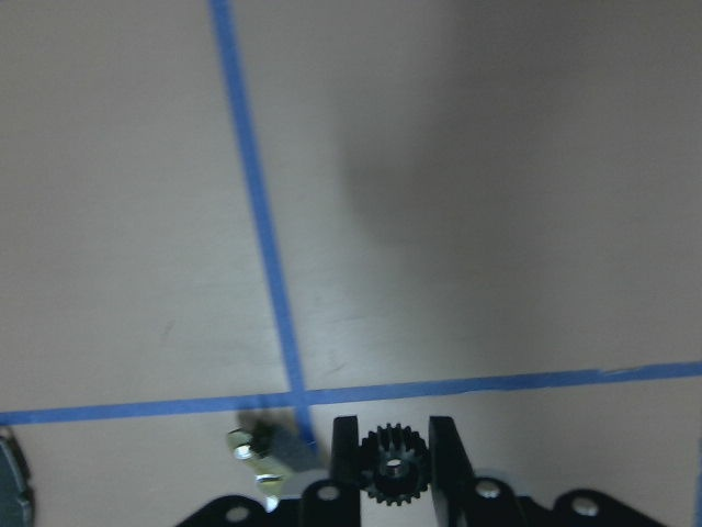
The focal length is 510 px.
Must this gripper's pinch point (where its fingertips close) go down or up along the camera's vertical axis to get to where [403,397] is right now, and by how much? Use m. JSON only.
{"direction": "down", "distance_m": 0.022}

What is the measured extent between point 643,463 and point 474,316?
145 millimetres

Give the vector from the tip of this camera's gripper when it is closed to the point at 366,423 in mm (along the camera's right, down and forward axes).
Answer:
(-5, 39, 150)

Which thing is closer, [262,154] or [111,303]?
[262,154]

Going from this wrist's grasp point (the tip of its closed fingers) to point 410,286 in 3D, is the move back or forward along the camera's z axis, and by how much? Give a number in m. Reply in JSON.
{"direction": "forward", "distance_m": 0.123}

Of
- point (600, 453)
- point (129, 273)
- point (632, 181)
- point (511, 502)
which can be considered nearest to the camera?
point (511, 502)

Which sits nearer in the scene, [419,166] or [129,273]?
[419,166]

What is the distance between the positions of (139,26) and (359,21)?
109 millimetres

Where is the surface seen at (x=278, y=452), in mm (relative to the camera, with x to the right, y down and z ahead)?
(-44, 108, 293)

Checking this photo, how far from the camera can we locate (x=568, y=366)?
0.29m

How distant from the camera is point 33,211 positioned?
0.28 meters

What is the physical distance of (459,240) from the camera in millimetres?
274

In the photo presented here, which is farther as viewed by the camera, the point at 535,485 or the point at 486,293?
the point at 535,485

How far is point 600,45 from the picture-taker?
24.4 centimetres

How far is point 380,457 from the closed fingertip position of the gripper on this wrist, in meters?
0.008

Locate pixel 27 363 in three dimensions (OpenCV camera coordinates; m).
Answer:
(-0.199, 0.060, 0.309)

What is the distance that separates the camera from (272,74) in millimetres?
254

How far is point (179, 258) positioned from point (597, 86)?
0.772ft

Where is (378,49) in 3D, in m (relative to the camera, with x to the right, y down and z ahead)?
(0.012, -0.105, 0.249)

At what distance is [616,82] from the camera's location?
0.25 metres

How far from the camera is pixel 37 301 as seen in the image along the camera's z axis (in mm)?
297

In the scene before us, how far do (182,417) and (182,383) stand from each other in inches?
0.94

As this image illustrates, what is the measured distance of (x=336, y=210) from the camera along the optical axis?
0.27 metres

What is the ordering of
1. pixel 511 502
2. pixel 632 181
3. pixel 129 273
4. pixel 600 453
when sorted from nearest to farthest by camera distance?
pixel 511 502, pixel 632 181, pixel 129 273, pixel 600 453

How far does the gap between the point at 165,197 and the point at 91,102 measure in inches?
2.33

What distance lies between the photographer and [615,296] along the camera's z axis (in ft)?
0.92

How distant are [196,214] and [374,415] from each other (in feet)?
0.52
